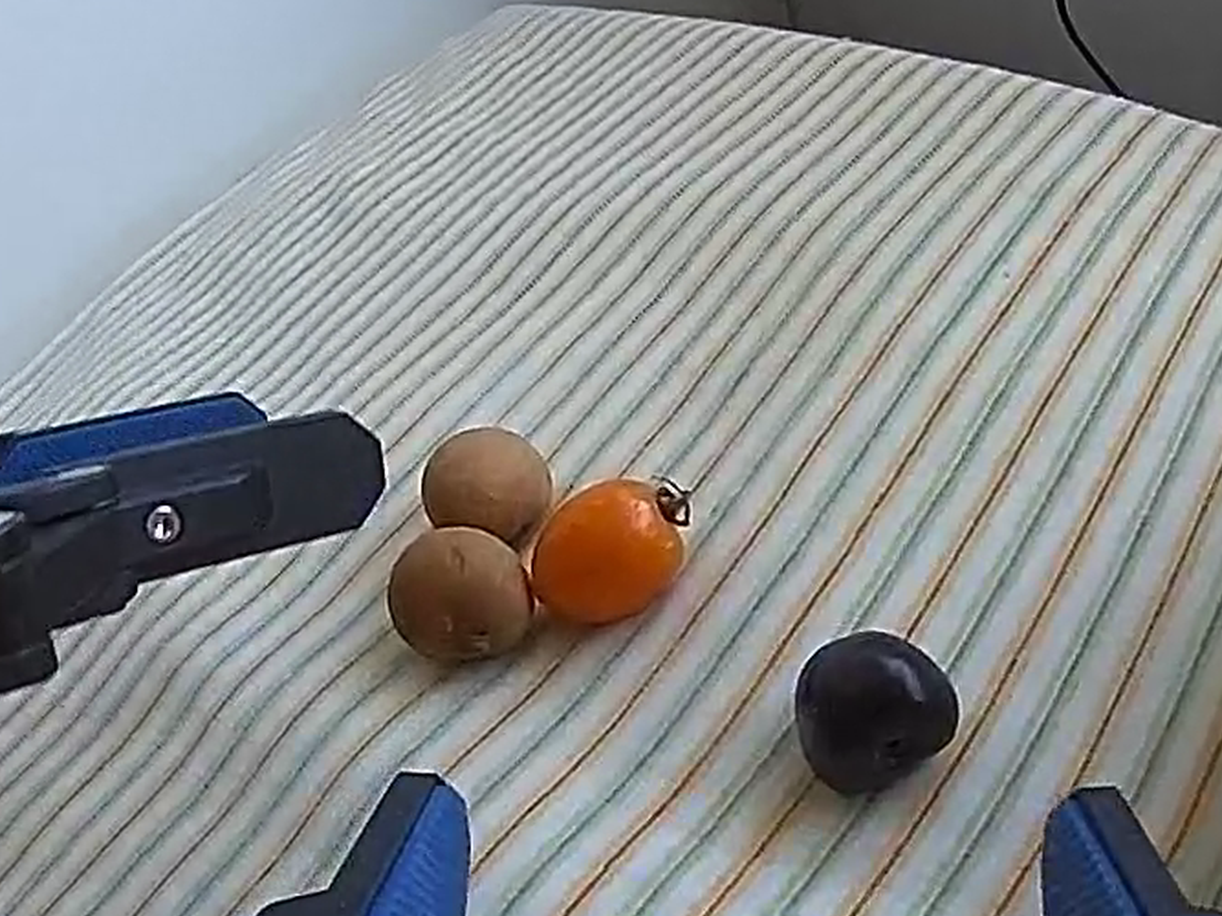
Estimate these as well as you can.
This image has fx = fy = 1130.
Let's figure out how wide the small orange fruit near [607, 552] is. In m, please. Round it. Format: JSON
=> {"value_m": 0.03}
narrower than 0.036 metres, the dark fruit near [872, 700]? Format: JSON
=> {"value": true}
